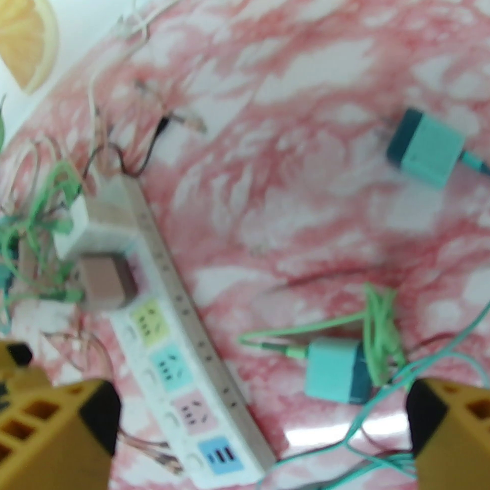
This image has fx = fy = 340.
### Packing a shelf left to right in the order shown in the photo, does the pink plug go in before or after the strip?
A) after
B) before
B) before

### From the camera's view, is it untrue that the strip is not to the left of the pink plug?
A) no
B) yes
A) no

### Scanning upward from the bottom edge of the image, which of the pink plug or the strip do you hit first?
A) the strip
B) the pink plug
A) the strip

